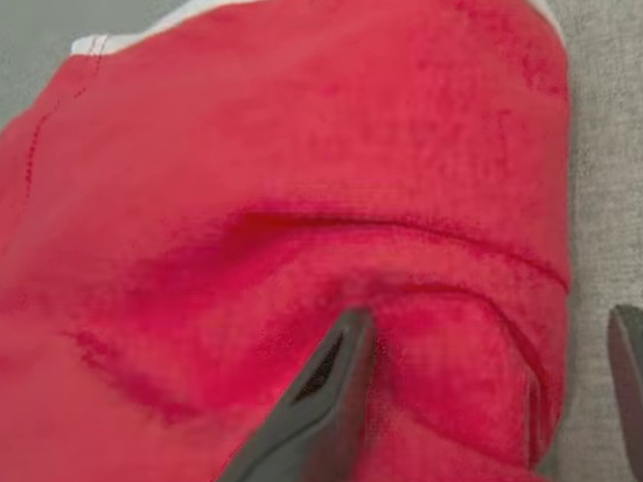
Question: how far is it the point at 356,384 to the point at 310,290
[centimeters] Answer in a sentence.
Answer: A straight line from the point at 356,384 to the point at 310,290 would be 2.3cm long.

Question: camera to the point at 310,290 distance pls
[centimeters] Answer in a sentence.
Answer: Judging by eye, the point at 310,290 is 11.0cm from the camera.

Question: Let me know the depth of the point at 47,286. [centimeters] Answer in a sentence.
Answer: The depth of the point at 47,286 is 14.2cm.

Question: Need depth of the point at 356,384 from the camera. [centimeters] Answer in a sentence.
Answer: The range from the camera to the point at 356,384 is 9.2cm.

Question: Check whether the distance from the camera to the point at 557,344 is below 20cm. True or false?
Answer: True.

